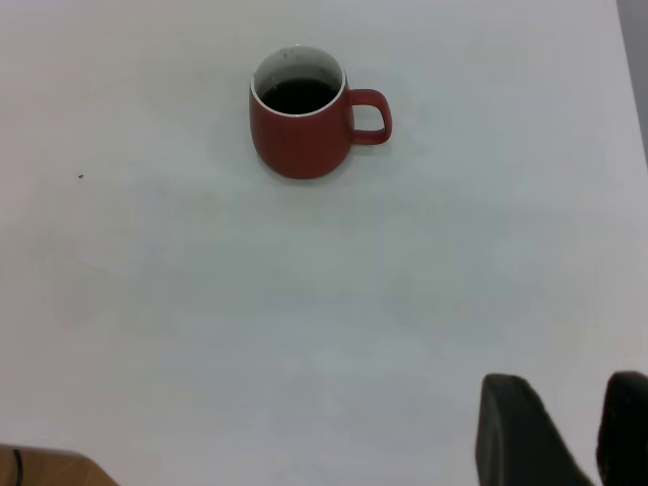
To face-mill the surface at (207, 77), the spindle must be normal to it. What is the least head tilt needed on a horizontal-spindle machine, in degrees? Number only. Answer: 90
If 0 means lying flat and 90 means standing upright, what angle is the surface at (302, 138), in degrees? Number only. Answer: 88
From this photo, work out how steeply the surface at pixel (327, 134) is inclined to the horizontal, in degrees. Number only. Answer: 89
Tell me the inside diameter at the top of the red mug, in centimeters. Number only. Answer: 7.7
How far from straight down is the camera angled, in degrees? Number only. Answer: 30
